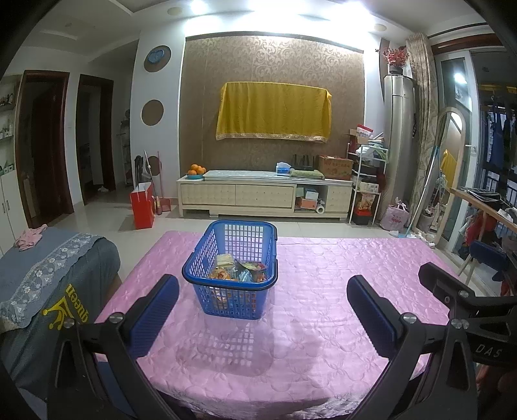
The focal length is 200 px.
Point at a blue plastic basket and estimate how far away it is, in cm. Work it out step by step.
Location: (233, 300)
Endpoints: (182, 266), (278, 272)
Span in pixels = √((278 - 182)² + (272 - 266)²) = 96 px
Real span ≈ 18.6 cm
Depth = focal length · real span / span in pixels = 200 · 18.6 / 96 = 38.8 cm
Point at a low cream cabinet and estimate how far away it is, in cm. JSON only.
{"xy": [239, 194], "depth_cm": 185.5}
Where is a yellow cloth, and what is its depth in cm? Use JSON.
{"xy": [275, 111], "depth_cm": 182.0}
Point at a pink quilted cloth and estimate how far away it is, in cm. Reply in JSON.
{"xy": [323, 275], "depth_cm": 54.8}
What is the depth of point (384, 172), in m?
1.70
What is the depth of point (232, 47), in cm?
157.0
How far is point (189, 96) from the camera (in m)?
1.79
